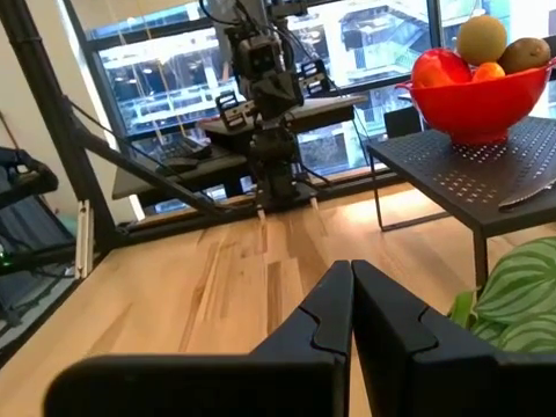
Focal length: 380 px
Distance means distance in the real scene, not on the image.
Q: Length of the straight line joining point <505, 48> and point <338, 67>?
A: Around 134.8 in, point to point.
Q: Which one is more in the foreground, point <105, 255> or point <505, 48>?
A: Point <505, 48> is nearer.
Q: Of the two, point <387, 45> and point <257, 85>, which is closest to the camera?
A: Pretty sure it's point <257, 85>.
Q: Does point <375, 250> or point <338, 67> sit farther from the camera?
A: Point <338, 67>, by depth.
